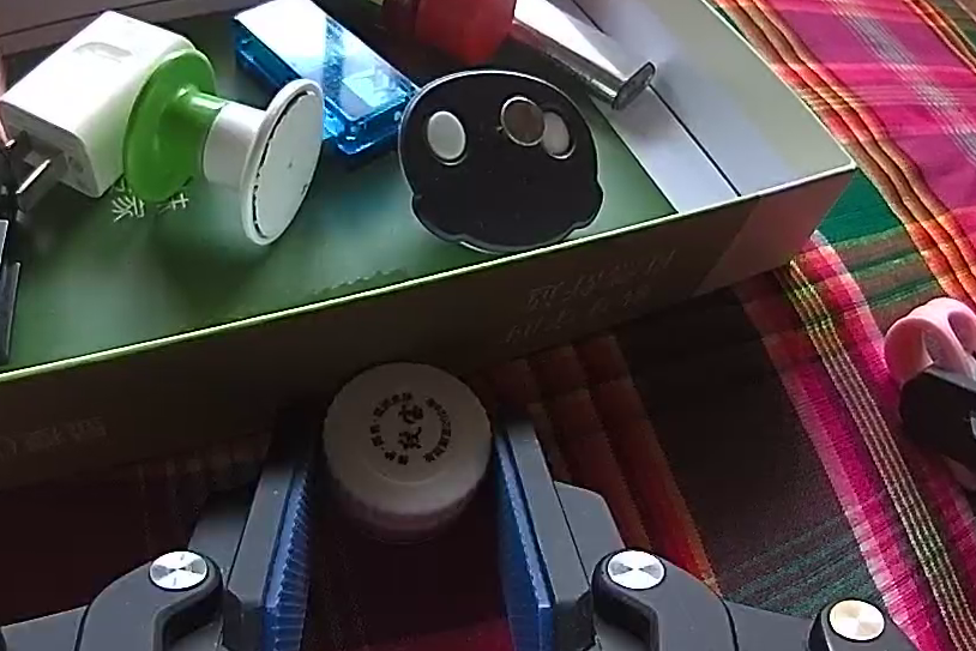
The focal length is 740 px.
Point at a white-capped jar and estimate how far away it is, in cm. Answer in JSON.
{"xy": [407, 429], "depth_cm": 11.4}
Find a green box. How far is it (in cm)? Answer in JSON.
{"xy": [209, 348], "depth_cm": 10.1}
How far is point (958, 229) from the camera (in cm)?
18.8
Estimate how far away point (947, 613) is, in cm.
11.1
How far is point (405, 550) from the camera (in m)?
0.118
